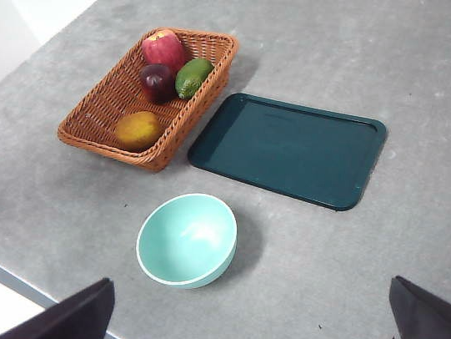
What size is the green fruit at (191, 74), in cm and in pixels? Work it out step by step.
Actual size ≈ 7.2 cm
Opposite edges: (177, 93), (204, 59)
Size in pixels = √((204 − 177)² + (93 − 59)²) = 43 px
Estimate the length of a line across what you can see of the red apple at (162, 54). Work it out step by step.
Actual size ≈ 6.6 cm
Opposite edges: (148, 63), (181, 44)
Size in pixels = √((181 − 148)² + (63 − 44)²) = 38 px
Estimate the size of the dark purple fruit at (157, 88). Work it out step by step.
Actual size ≈ 6.1 cm
Opposite edges: (156, 63), (159, 102)
Size in pixels = √((159 − 156)² + (102 − 63)²) = 39 px
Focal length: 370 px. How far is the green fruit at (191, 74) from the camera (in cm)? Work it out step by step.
Distance from the camera = focal length × actual size / size in pixels = 370 × 7.2 / 43 = 62.0 cm
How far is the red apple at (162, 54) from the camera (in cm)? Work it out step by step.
Distance from the camera = focal length × actual size / size in pixels = 370 × 6.6 / 38 = 64.3 cm
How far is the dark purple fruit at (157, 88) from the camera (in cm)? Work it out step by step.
Distance from the camera = focal length × actual size / size in pixels = 370 × 6.1 / 39 = 57.9 cm
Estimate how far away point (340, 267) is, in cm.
44.1
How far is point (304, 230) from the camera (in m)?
0.478
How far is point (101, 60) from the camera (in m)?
0.784
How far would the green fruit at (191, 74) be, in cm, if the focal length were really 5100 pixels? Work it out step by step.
Distance from the camera = focal length × actual size / size in pixels = 5100 × 7.2 / 43 = 854.0 cm
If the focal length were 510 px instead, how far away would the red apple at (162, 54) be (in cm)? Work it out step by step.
Distance from the camera = focal length × actual size / size in pixels = 510 × 6.6 / 38 = 88.6 cm
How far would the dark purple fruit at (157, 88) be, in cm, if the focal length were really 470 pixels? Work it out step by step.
Distance from the camera = focal length × actual size / size in pixels = 470 × 6.1 / 39 = 73.5 cm
